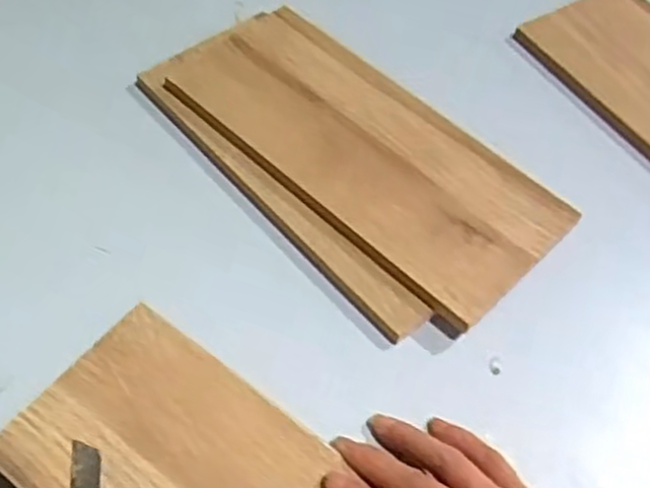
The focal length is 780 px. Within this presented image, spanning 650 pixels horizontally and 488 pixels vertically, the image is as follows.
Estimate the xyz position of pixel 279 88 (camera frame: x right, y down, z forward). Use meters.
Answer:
(-0.036, -0.120, 0.601)

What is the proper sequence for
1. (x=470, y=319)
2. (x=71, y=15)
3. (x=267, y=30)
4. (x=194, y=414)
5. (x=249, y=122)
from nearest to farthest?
1. (x=194, y=414)
2. (x=470, y=319)
3. (x=249, y=122)
4. (x=267, y=30)
5. (x=71, y=15)

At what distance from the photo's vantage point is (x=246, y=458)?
442mm

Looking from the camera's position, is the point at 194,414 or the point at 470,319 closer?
the point at 194,414

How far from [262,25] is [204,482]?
37.7cm

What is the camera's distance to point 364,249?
0.526 m

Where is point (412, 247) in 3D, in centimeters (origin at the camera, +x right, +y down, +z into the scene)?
(5.8, 0.2, 52.3)

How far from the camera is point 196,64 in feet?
2.021

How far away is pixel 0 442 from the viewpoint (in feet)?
1.435

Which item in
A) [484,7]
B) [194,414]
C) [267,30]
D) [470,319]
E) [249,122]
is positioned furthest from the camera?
[484,7]

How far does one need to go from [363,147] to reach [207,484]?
0.265 metres

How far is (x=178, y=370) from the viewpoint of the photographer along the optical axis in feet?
1.546

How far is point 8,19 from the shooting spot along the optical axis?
0.675 metres

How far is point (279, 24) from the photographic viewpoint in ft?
2.109

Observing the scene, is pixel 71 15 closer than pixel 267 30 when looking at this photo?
No

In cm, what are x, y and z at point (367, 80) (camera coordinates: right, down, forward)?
(3.3, -12.7, 60.9)

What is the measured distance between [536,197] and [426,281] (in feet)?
0.362

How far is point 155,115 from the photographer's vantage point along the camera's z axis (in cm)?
60.8

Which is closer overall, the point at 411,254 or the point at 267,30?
the point at 411,254

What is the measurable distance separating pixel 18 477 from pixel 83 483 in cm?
3.9

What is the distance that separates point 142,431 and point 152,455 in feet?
0.052

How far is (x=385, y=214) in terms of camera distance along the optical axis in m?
0.535

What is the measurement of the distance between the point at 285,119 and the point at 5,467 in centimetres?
30.6
